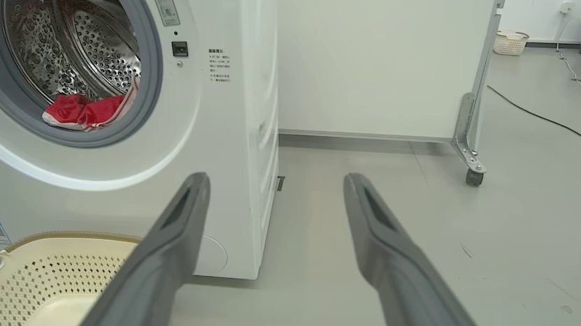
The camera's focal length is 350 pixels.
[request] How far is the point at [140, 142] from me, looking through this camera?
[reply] 20.3 inches
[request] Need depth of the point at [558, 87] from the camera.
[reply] 67.0 inches
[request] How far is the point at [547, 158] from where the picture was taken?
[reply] 43.1 inches
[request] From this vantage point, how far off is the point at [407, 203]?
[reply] 35.1 inches
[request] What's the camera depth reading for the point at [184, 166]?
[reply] 20.3 inches
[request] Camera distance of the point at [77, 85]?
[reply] 23.8 inches
